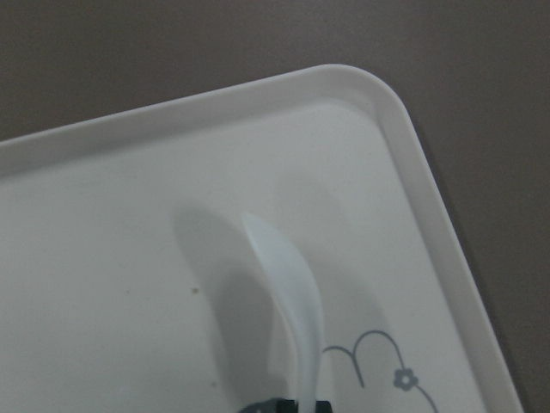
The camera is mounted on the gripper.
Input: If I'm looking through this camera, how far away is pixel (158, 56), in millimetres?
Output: 193 mm
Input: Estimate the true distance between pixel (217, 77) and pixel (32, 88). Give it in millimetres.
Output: 85 mm
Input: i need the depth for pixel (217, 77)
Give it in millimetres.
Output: 194 mm
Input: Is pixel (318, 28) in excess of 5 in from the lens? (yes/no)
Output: Yes
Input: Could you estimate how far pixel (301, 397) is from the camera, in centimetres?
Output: 16.4 cm
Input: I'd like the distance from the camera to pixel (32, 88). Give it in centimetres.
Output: 18.3 cm
